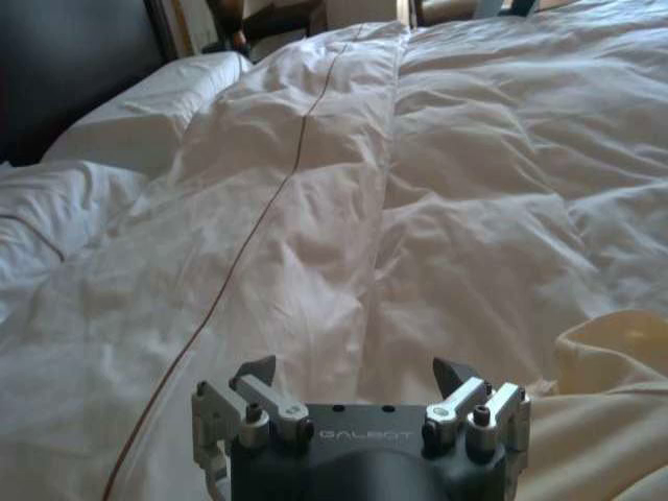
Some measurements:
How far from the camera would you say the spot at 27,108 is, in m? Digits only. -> 1.005
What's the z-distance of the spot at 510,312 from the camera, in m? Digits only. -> 0.377
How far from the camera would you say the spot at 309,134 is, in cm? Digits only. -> 64.5
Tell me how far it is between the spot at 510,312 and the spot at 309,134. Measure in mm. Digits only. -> 427
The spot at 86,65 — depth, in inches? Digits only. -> 47.1
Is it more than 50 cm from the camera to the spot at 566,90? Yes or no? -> yes
